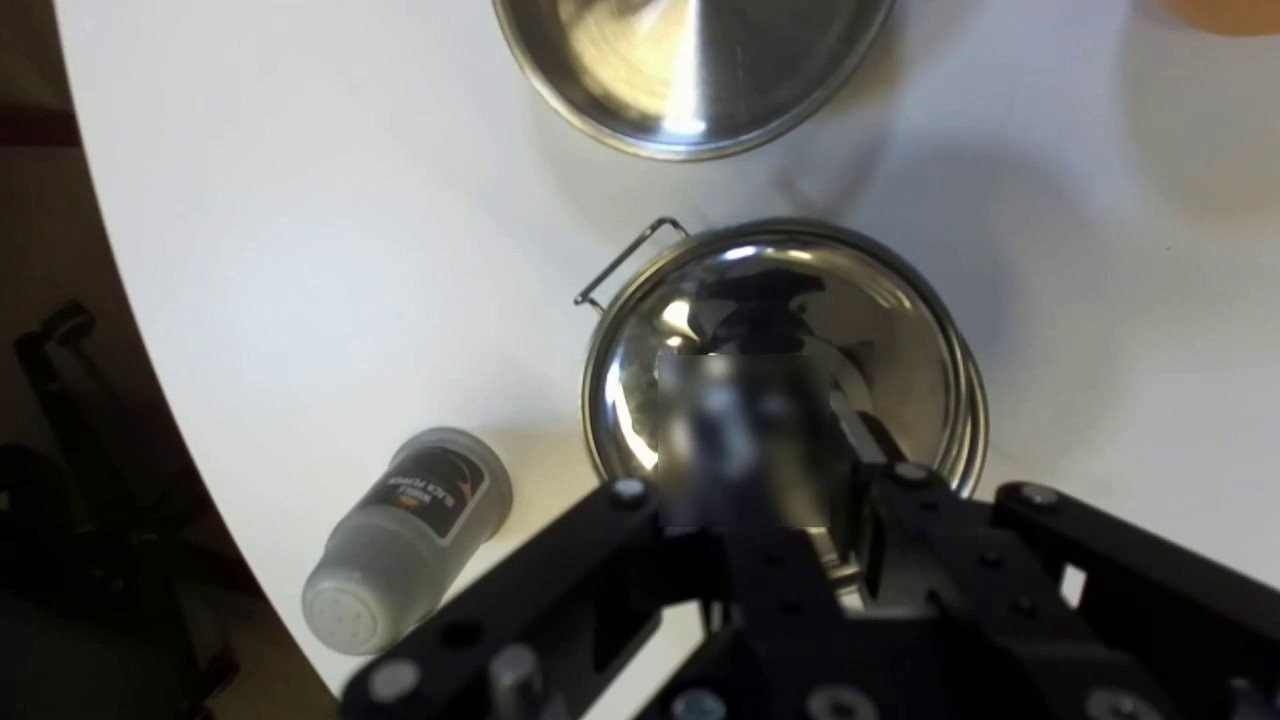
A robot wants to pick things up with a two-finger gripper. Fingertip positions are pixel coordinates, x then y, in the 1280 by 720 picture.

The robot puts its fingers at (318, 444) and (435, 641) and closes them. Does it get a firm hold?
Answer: Yes

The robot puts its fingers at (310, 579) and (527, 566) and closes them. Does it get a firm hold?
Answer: Yes

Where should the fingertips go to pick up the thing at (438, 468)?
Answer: [[358, 473], [441, 609]]

